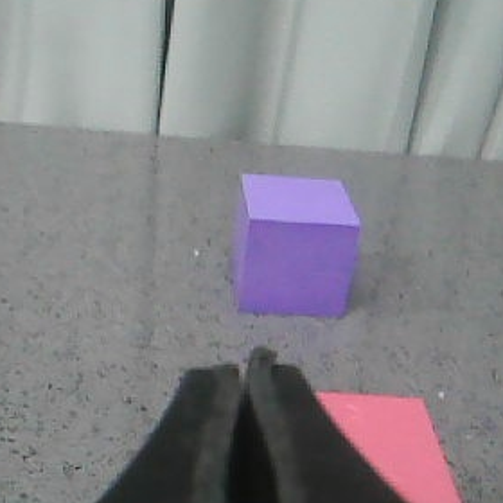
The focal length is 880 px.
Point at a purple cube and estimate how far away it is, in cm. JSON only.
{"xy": [297, 223], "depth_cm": 47.5}
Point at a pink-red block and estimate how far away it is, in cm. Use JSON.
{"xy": [388, 430], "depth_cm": 32.9}
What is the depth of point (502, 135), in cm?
73.5
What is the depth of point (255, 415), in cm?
10.4
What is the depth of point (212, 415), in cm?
10.3
